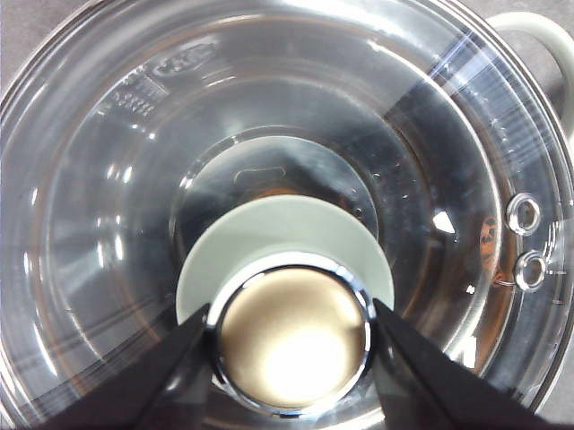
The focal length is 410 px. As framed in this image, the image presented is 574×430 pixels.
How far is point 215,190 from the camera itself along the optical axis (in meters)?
0.26

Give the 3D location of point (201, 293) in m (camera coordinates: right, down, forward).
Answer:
(-0.030, 0.024, 0.124)

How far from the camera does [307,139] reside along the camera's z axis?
0.25m

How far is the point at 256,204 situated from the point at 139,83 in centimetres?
9.1

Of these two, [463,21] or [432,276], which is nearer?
[463,21]

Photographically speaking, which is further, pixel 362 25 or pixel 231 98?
pixel 231 98

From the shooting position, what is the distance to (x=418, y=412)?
0.275 ft

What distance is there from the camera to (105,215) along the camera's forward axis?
0.21 m

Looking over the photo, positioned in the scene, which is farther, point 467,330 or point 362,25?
point 467,330

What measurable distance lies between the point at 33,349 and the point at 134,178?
0.313 ft

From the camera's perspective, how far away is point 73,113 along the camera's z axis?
0.524 feet

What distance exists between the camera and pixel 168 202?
25.2 centimetres

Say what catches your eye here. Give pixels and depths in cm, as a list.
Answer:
- lid knob [291,337]: 10.2 cm

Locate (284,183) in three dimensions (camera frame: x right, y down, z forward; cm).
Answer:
(-0.9, -2.0, 26.1)

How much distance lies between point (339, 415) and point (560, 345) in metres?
0.11

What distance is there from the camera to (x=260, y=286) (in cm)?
10.1

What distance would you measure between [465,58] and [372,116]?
8.0 cm

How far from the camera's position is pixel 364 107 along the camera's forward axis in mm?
232
